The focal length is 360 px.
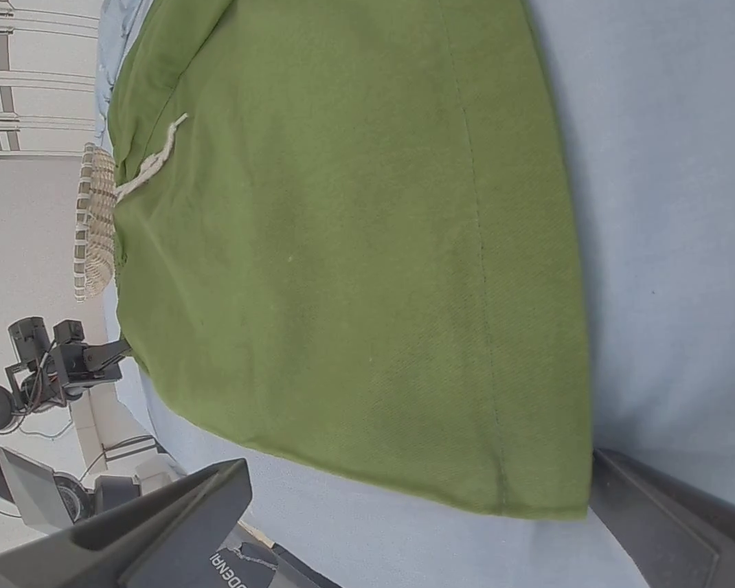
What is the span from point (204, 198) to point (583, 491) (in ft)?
0.735

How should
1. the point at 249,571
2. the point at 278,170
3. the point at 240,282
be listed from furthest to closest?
the point at 249,571
the point at 240,282
the point at 278,170

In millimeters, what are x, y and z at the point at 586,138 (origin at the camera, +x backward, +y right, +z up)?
(-63, 46, 33)

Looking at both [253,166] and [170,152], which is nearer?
[253,166]

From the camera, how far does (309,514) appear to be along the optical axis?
6.54 inches

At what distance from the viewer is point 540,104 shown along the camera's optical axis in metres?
0.066

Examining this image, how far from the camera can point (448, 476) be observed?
9.4 cm

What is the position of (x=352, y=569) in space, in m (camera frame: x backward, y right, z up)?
(-0.147, -0.010, -0.133)

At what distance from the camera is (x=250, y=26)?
16.0 centimetres

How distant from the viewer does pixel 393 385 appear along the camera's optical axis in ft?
0.350

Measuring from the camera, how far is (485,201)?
7.9 cm

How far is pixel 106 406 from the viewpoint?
2700mm

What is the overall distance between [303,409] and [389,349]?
5.2 cm

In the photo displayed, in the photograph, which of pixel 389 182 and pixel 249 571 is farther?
pixel 249 571

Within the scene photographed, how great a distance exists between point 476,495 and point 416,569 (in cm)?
5.9

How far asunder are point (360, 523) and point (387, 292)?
10.3cm

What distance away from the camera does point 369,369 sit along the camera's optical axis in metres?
0.114

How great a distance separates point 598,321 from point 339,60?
0.378 ft

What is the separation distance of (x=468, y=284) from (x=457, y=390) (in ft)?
0.096

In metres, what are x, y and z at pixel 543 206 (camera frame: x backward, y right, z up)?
(-0.071, 0.038, 0.019)

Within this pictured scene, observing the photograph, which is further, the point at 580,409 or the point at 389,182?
the point at 389,182

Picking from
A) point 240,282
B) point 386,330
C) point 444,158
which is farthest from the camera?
point 240,282

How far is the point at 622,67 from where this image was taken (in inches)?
2.16
